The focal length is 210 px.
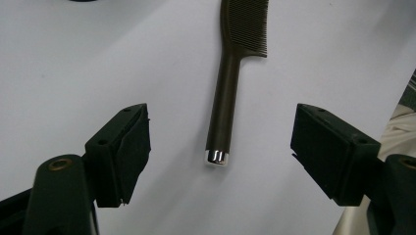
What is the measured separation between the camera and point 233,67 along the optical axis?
19.0 centimetres

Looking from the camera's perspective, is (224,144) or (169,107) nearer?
(224,144)

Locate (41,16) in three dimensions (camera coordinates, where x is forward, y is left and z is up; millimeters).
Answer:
(193, 152, 93)

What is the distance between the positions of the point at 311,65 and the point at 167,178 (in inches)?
7.20

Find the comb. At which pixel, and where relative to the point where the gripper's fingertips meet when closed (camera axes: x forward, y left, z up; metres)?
[226, 98], offset (0.066, -0.005, 0.018)

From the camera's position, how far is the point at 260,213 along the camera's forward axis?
0.565 ft

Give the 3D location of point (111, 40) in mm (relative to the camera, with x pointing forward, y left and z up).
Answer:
(197, 90, 72)

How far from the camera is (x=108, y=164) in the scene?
70mm

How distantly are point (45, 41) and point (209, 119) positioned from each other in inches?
6.32

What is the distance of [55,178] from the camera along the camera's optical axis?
6.2 centimetres

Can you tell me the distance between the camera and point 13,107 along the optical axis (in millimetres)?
167

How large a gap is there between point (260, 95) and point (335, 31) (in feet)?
0.422

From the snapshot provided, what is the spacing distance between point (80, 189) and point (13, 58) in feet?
0.625

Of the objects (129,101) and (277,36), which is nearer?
(129,101)

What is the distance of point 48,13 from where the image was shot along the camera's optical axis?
0.195 m

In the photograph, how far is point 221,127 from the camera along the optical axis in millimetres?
167

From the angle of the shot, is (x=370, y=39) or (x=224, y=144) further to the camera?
(x=370, y=39)

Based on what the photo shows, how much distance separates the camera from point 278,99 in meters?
0.204
